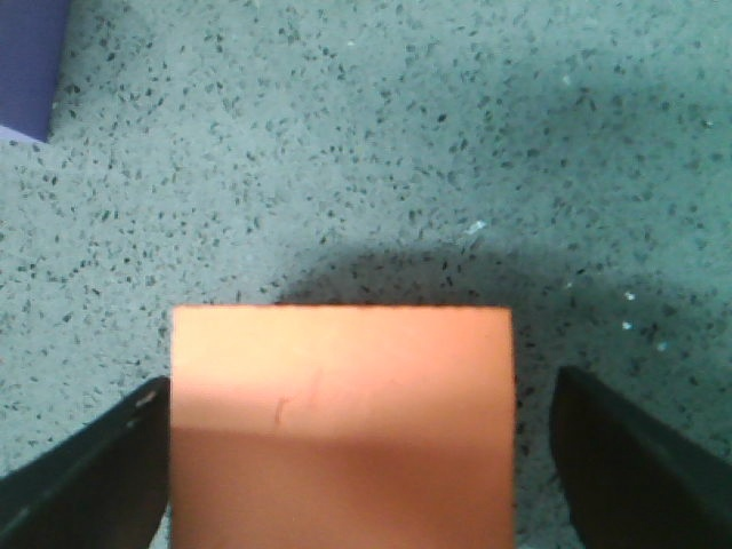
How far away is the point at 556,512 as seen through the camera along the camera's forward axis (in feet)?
0.480

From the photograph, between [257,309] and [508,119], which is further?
[508,119]

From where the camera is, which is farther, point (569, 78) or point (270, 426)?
point (569, 78)

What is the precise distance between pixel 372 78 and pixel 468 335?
94 mm

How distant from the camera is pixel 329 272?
0.517 feet

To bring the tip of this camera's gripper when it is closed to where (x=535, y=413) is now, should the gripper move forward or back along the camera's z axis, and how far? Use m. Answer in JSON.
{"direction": "forward", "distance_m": 0.032}

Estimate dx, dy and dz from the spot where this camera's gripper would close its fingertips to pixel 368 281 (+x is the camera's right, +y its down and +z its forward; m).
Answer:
(-0.001, -0.026, 0.040)

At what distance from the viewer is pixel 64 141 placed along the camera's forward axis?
169 mm

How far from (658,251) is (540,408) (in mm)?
52

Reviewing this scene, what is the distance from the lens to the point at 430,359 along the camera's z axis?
0.310 feet

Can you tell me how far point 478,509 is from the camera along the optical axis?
0.092 m

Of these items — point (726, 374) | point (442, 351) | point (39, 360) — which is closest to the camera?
point (442, 351)

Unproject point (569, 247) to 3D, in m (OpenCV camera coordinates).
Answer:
(0.055, -0.004, 0.151)

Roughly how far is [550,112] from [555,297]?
0.166 ft

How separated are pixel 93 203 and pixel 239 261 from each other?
0.157 ft

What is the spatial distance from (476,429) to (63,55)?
0.530ft

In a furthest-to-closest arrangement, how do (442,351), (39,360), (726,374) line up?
(39,360) → (726,374) → (442,351)

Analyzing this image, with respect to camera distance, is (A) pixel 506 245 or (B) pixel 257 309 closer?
(B) pixel 257 309

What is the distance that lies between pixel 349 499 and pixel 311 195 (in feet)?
0.292

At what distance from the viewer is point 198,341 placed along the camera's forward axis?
0.325 ft

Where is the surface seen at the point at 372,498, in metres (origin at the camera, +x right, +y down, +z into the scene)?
(0.002, 0.039, 0.093)

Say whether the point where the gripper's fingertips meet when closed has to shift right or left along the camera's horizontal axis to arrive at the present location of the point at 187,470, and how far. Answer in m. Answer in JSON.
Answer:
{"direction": "left", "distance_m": 0.033}

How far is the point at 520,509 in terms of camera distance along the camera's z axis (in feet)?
0.483

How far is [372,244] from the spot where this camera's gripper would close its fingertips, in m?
0.055

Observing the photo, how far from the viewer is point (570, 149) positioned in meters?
0.153

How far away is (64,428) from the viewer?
163 millimetres

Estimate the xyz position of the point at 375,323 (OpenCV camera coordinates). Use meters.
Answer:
(0.002, 0.011, 0.096)
